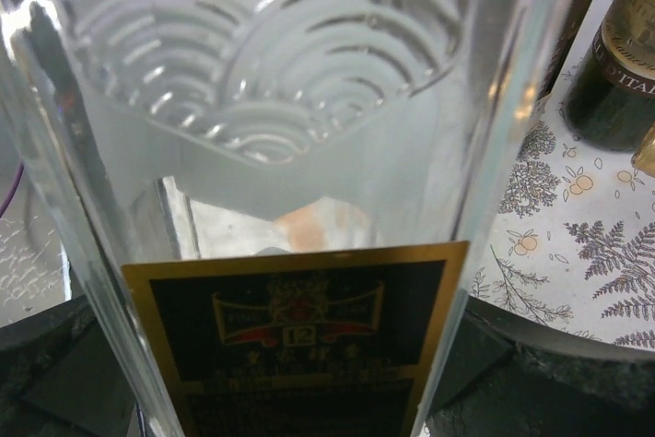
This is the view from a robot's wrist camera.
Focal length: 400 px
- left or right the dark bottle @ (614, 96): right
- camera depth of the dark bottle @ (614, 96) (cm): 24.2
